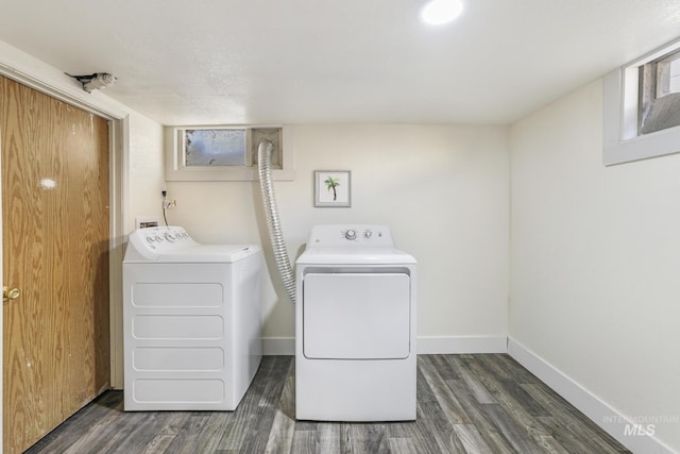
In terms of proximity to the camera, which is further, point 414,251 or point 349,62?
point 414,251

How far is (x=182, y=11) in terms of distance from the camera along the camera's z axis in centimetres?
119

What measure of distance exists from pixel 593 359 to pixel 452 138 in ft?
5.96

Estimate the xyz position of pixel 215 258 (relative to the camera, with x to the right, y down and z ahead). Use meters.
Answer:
(-0.74, 0.19, 1.89)

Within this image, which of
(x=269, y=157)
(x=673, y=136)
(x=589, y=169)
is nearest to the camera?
(x=673, y=136)

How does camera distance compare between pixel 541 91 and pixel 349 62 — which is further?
pixel 541 91

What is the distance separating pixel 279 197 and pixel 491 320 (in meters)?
2.10

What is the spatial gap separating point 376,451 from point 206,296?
4.07ft

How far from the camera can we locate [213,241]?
2.70 metres

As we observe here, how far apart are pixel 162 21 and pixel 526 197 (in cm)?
255

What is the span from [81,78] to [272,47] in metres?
1.18

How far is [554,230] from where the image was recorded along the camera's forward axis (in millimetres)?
2182

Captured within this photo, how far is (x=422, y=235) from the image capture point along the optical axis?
2723mm

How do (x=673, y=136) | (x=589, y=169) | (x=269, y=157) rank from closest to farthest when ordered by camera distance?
(x=673, y=136), (x=589, y=169), (x=269, y=157)

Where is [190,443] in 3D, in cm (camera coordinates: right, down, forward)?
(-77, 112, 165)

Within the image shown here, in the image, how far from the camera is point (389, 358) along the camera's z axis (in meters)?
1.79

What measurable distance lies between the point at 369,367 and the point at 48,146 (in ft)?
6.86

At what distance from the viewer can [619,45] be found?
145 cm

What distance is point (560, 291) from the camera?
6.95 feet

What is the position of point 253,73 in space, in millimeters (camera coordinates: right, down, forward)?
(-468, -828, 1728)

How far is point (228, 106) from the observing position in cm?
224

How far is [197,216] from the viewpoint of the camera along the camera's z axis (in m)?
2.70

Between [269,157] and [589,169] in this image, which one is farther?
[269,157]
